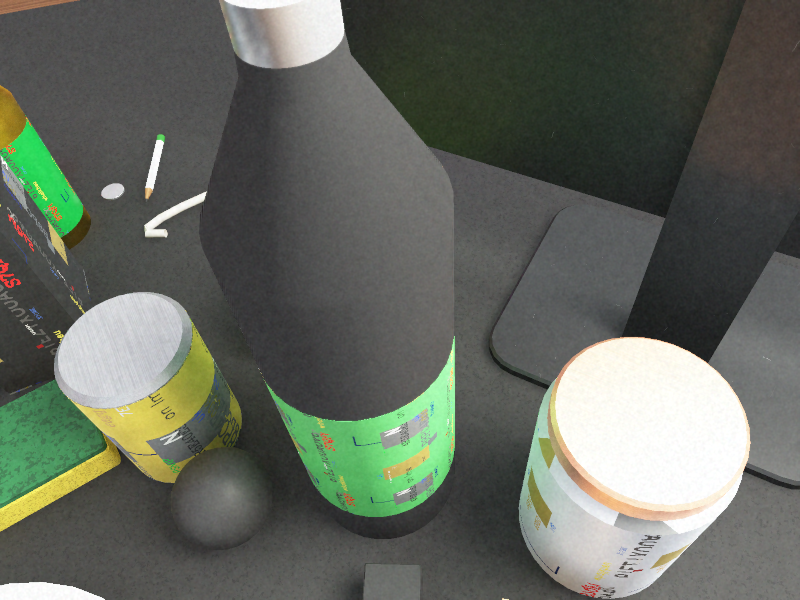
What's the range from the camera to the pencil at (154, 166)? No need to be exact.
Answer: 59 cm.
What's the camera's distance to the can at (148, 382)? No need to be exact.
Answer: 33 cm.
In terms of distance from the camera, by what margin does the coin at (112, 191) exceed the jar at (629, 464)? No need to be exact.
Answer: 32 cm.
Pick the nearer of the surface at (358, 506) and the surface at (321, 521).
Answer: The surface at (358, 506).
